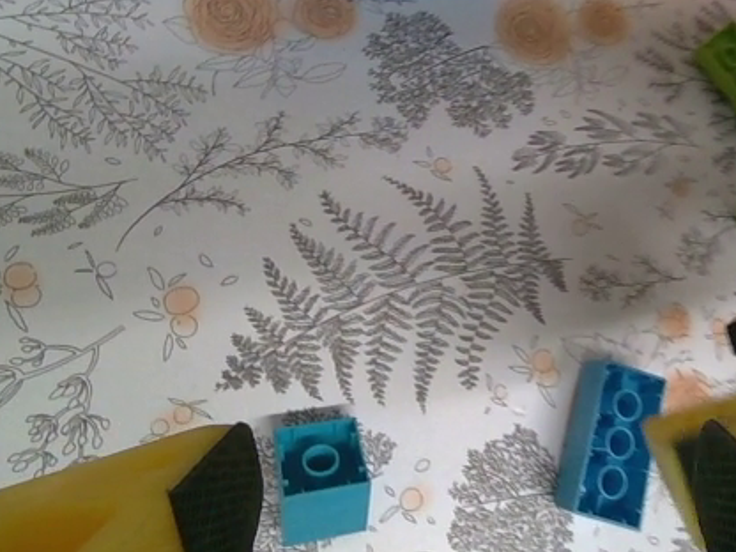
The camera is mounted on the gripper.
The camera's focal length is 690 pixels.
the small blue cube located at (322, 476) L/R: Left
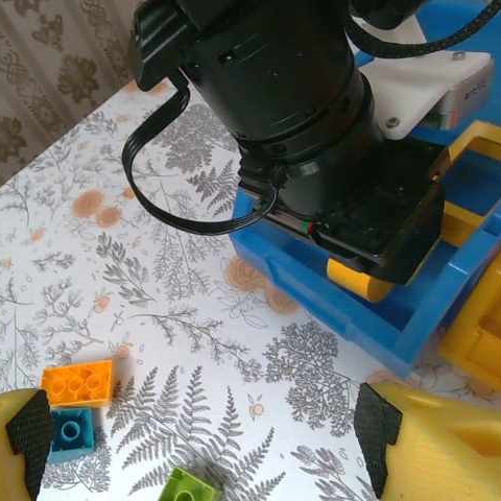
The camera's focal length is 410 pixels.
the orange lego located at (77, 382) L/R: Left
